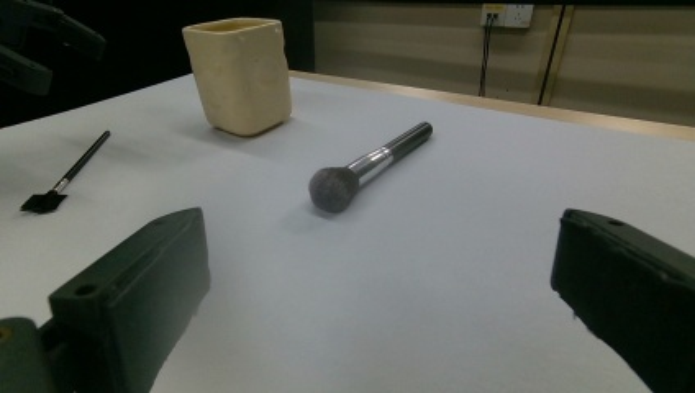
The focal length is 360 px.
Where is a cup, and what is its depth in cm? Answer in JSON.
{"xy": [235, 46], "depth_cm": 33.3}
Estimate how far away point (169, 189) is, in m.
0.308
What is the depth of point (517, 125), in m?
0.379
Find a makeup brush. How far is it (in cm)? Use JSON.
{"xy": [336, 182], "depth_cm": 25.7}
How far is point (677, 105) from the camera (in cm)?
116.5
